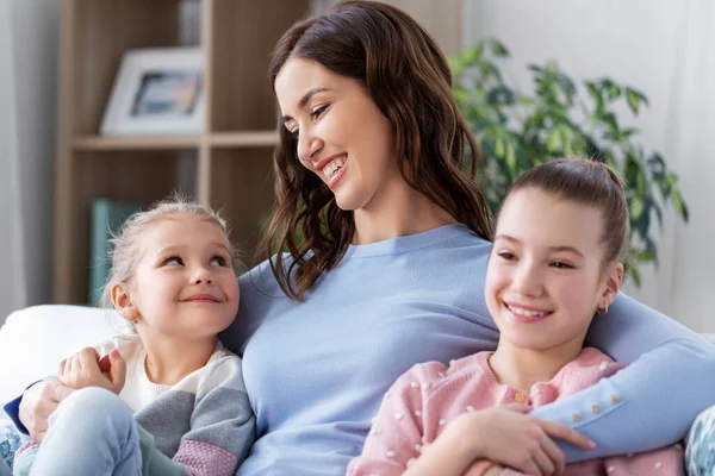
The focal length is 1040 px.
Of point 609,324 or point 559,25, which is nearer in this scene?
point 609,324

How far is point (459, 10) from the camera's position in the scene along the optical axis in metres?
3.00

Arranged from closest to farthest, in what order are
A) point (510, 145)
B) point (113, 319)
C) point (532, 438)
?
point (532, 438), point (113, 319), point (510, 145)

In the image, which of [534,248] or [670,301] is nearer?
[534,248]

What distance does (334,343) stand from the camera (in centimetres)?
148

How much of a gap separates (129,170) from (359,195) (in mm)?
2233

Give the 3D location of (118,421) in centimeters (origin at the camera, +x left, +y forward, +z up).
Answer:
(28, 123, -22)

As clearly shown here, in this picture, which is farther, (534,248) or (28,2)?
(28,2)

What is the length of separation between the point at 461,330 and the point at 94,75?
2380mm

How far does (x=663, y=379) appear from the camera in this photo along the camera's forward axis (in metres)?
1.20

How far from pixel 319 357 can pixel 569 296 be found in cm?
41

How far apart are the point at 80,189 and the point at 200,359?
6.57 ft

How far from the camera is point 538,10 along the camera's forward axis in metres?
3.07

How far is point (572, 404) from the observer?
1.18 meters

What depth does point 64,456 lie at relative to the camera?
1.16m

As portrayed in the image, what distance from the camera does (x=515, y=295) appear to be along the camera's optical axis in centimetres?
124

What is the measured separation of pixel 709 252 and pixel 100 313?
1.77 meters

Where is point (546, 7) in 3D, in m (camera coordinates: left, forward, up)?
(-0.56, 3.06, 0.68)

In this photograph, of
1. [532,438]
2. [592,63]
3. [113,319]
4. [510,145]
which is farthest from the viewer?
[592,63]

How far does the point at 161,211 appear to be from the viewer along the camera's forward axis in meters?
1.67

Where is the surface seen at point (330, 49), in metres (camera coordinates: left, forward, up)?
(0.04, 1.55, 0.28)

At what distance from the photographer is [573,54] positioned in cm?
302

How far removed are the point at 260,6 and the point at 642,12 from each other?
3.83 feet
